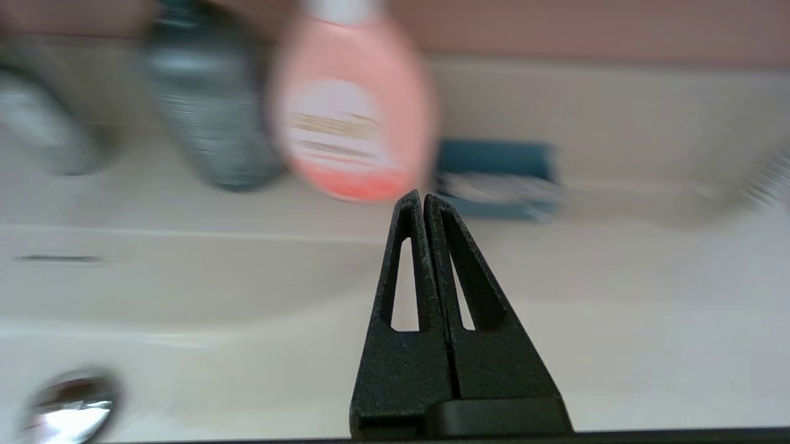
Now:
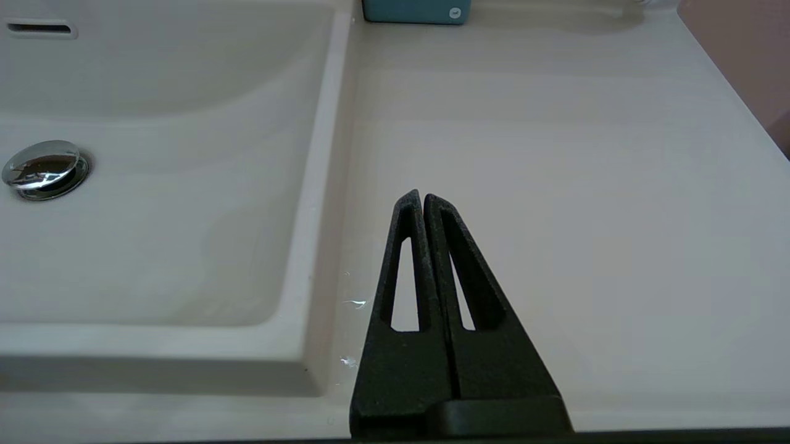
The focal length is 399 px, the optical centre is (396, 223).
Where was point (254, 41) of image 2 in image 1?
[308, 274]
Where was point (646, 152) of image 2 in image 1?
out of view
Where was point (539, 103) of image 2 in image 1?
[645, 357]
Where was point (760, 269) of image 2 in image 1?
out of view
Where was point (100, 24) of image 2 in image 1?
[126, 256]
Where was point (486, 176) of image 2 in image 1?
out of view
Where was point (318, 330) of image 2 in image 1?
out of view
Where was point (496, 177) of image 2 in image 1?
out of view
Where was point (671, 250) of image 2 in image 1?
out of view
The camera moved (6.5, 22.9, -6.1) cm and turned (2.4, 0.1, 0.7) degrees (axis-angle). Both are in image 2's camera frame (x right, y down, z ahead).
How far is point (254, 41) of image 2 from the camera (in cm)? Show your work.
Match in image 1: (308, 274)
Lens distortion: small
With the camera's turn undone = (308, 274) rotated by (-2.4, -0.1, -0.7) degrees = (307, 292)
Parallax in y = 292 - 41 = 251 px
Pixels from centre = 292 - 223 = 69 px
Depth = (focal length × move down - pixels from centre × move ahead) / parallax = (399 × 22.9 - 69 × (-6.1)) / 251 = (9137.1 - (-420.9)) / 251 = 9558 / 251 = 38.1 cm
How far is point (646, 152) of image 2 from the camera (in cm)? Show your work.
Match in image 1: out of view, so can't triangulate
Estimated depth ≈ 33.7 cm
